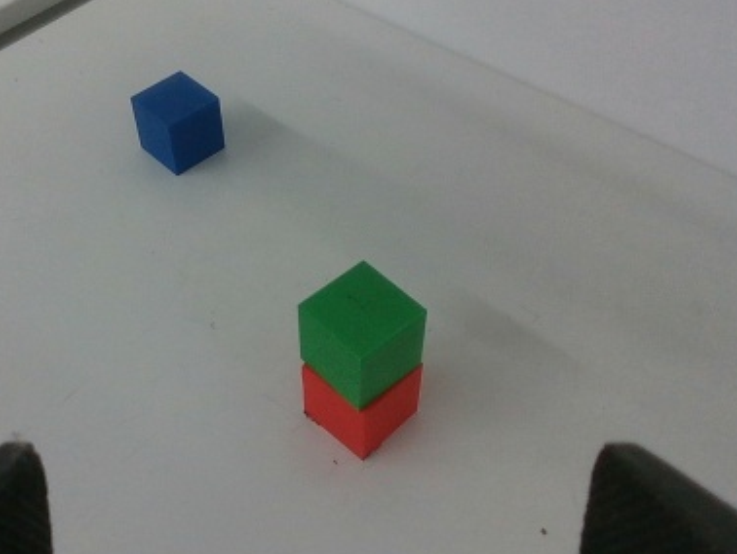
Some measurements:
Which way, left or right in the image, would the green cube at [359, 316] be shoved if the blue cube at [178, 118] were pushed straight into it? right
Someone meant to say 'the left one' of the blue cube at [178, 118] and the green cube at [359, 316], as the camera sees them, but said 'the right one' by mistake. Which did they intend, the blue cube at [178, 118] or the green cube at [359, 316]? the blue cube
